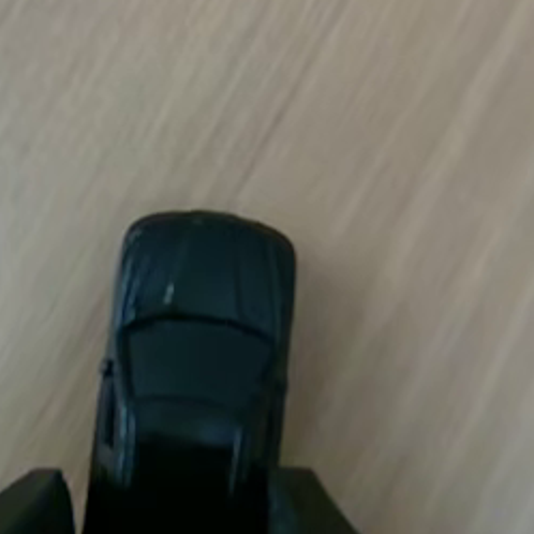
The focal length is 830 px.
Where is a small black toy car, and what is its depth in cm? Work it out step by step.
Position in the image: (198, 376)
Edge pixels: (95, 437), (276, 456)
Apparent size = √((276 − 95)² + (456 − 437)²) = 182 px
Real size ≈ 2.5 cm
Distance from the camera = focal length × real size ÷ apparent size = 830 × 2.5 ÷ 182 = 11.4 cm
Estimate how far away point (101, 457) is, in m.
0.112
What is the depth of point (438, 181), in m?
0.138
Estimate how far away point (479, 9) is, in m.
0.141
